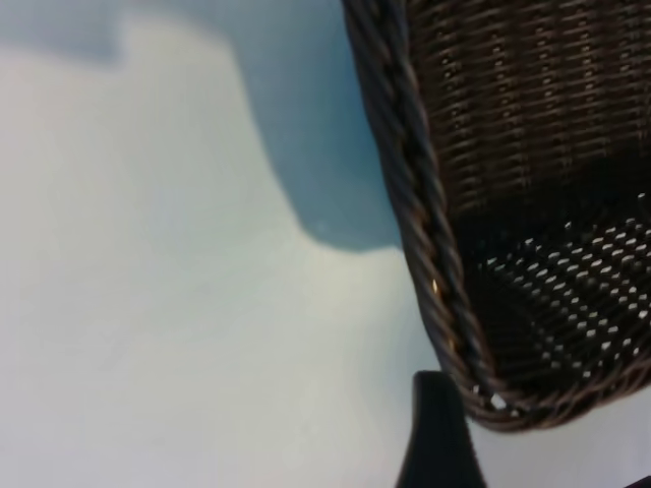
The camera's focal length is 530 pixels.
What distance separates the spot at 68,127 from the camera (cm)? 20.3
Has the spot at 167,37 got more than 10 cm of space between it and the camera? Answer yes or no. yes
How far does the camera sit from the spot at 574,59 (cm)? 23.4
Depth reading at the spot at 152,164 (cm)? 21.6
